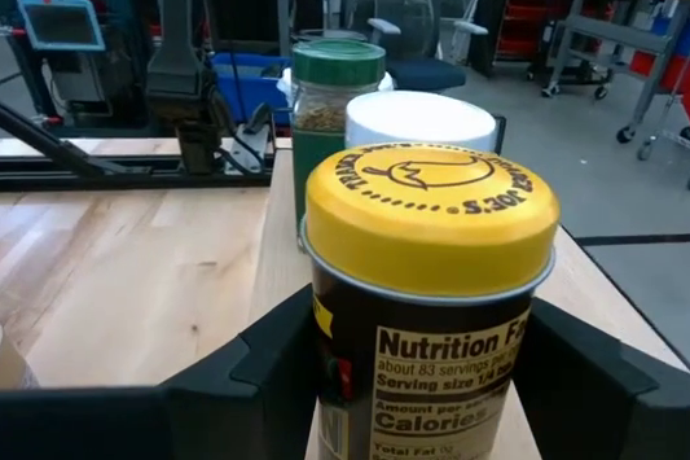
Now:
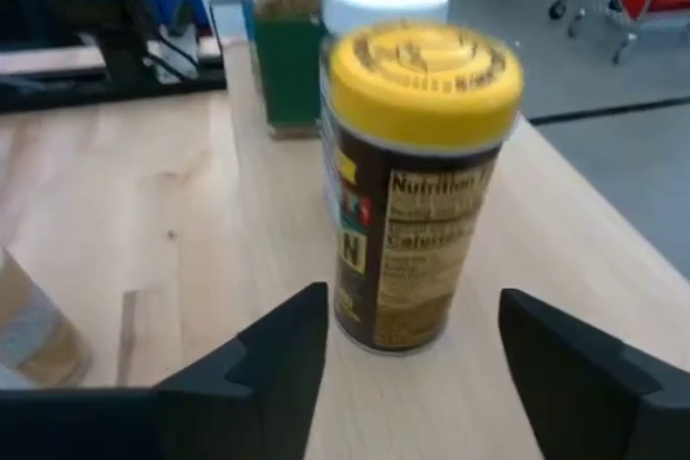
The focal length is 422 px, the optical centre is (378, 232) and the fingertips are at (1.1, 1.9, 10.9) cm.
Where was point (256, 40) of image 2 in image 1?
[292, 150]
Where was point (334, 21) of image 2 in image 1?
[353, 140]
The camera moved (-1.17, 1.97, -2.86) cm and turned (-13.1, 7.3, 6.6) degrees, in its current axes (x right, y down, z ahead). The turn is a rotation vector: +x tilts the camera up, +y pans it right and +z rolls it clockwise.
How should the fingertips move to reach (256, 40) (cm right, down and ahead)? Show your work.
Match in image 1: (292, 150)
Lens distortion: small
Corrected for the turn = (292, 150) rotated by (13.1, -7.3, -6.6) degrees = (209, 53)
Shift in x = 209 − 256 = -47 px
Pixels from centre = 209 − 378 = -169 px
Depth = (focal length × move right − pixels from centre × move ahead) ÷ shift = (422 × (-1.17) − (-169) × (-2.86)) ÷ (-47) = (-493.74 − 483.34) ÷ (-47) = -977.08 ÷ (-47) = 20.8 cm
Right of the camera = (x − centre x) × depth ÷ focal length = (256 − 378) × 20.8 ÷ 422 = -6.0 cm
Down from the camera = (y − centre y) × depth ÷ focal length = (40 − 232) × 20.8 ÷ 422 = -9.5 cm
Offset = (right, down, depth) − fingertips = (-6.0, -9.5, 20.8) − (1.1, 1.9, 10.9) = (-7.1, -11.4, 9.9) cm
Between the fingers? no
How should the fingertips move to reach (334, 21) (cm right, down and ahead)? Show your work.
Match in image 1: (353, 140)
Lens distortion: small
Corrected for the turn = (353, 140) rotated by (13.1, -7.3, -6.6) degrees = (276, 36)
Shift in x = 276 − 334 = -58 px
Pixels from centre = 276 − 378 = -102 px
Depth = (focal length × move right − pixels from centre × move ahead) ÷ shift = (422 × (-1.17) − (-102) × (-2.86)) ÷ (-58) = (-493.74 − 291.72) ÷ (-58) = -785.46 ÷ (-58) = 13.5 cm
Right of the camera = (x − centre x) × depth ÷ focal length = (334 − 378) × 13.5 ÷ 422 = -1.4 cm
Down from the camera = (y − centre y) × depth ÷ focal length = (21 − 232) × 13.5 ÷ 422 = -6.8 cm
Offset = (right, down, depth) − fingertips = (-1.4, -6.8, 13.5) − (1.1, 1.9, 10.9) = (-2.5, -8.7, 2.6) cm
Between the fingers? no
